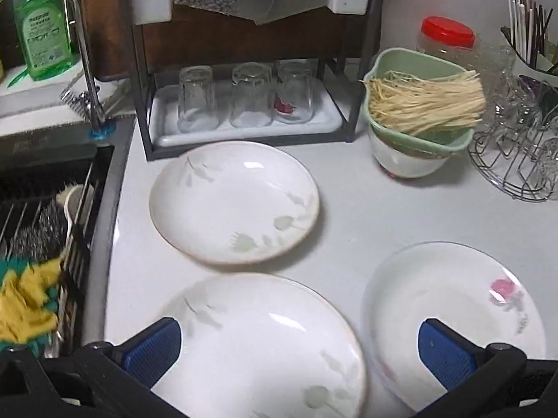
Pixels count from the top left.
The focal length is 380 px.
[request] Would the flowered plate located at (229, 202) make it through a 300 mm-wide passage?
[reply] yep
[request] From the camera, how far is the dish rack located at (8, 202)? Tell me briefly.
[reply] The dish rack located at (8, 202) appears at a camera distance of 485 mm.
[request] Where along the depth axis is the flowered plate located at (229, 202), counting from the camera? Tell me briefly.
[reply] The flowered plate located at (229, 202) is at a depth of 435 mm.
